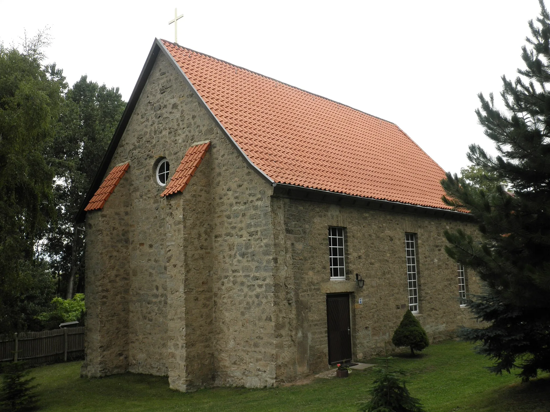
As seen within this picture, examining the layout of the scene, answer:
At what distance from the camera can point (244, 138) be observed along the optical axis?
12.6m

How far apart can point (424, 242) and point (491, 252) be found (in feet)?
31.0

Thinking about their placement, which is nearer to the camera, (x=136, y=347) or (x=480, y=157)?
(x=480, y=157)

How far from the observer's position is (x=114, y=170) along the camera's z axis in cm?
1573

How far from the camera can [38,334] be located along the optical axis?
1792 centimetres

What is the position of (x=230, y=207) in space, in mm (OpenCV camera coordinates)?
(-1141, 45, 12328)

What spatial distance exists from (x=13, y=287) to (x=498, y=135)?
423 inches

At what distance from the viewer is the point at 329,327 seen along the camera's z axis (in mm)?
12602

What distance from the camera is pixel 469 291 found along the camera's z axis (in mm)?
18422

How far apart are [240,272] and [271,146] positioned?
3561mm

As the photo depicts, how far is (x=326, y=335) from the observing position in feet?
40.5

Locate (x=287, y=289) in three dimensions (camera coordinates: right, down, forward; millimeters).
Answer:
(305, 1999, 11477)

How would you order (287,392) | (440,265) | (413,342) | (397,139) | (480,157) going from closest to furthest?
(480,157)
(287,392)
(413,342)
(440,265)
(397,139)

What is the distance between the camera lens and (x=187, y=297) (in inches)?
464

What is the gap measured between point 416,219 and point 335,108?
582 cm

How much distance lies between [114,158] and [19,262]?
459 centimetres

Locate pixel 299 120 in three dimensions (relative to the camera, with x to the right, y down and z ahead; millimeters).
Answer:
(810, -2818, 15820)

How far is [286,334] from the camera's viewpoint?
11.2m

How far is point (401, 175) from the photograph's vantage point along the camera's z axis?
17.3m

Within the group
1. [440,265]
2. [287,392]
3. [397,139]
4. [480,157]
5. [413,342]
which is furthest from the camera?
[397,139]

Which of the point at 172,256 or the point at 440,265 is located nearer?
the point at 172,256

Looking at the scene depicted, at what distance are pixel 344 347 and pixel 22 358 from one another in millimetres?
11925

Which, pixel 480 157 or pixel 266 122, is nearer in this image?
pixel 480 157
